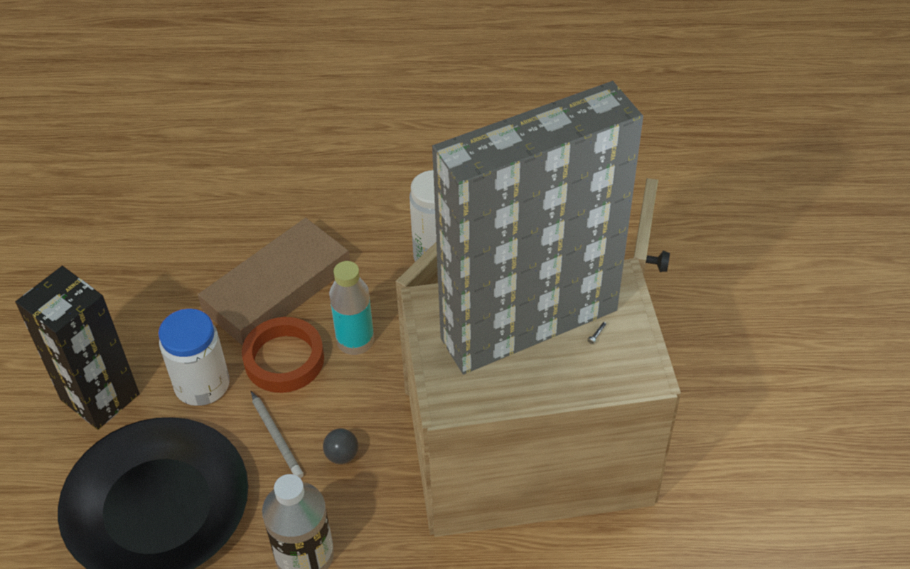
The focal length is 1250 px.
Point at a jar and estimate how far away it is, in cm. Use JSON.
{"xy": [193, 357], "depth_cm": 148.3}
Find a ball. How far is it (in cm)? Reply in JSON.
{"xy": [340, 446], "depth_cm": 147.2}
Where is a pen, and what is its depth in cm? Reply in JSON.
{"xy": [276, 436], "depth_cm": 151.6}
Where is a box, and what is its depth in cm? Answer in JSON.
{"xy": [79, 346], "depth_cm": 142.9}
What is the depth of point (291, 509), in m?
1.317
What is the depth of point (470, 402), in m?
1.286
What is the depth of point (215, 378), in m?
1.530
